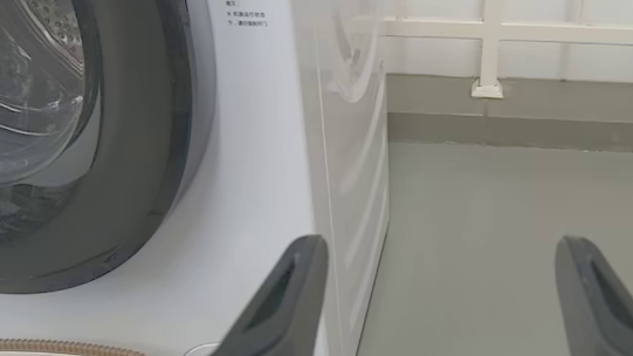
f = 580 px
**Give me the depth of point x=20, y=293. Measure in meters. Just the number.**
0.549

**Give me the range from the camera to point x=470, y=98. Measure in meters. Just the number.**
1.199

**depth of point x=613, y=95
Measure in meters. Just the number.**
1.179

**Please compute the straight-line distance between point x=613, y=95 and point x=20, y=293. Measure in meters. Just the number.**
1.136

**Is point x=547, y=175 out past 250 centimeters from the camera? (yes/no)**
No

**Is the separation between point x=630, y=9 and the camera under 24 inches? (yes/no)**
No

